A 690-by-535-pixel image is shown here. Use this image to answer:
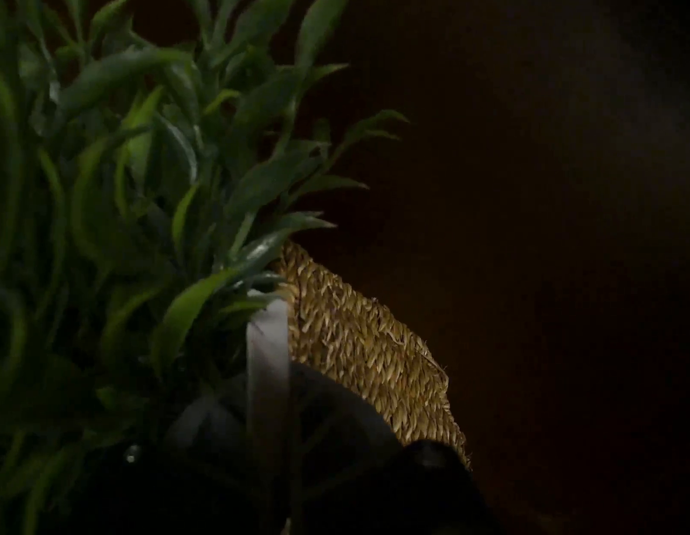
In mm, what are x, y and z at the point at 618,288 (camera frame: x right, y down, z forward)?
(172, 14, 262)

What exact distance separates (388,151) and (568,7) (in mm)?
110

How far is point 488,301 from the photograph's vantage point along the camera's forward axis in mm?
276

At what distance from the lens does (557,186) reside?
231mm

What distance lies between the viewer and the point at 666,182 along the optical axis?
0.729 ft

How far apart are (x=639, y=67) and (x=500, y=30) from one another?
73 mm

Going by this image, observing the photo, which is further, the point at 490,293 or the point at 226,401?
the point at 490,293

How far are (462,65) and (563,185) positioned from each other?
8.6 centimetres

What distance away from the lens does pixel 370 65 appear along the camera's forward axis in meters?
0.207

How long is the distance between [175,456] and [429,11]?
0.209 meters

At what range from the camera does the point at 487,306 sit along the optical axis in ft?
0.912

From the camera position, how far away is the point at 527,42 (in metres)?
0.193

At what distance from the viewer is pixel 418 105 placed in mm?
215

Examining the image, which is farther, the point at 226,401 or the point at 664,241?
the point at 664,241

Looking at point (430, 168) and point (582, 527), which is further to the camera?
point (582, 527)

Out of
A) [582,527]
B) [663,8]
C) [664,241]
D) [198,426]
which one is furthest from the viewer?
[582,527]

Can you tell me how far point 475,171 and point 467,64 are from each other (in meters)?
0.056

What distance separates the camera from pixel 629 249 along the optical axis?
24.7 cm

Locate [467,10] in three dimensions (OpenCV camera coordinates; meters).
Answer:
(0.060, -0.119, 0.189)

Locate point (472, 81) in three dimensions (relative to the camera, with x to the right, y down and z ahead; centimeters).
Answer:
(6.5, -9.2, 20.6)

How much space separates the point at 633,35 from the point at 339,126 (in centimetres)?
15.2

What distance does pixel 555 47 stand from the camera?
19.3cm

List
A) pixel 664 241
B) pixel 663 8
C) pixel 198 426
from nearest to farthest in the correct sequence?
pixel 198 426 → pixel 663 8 → pixel 664 241
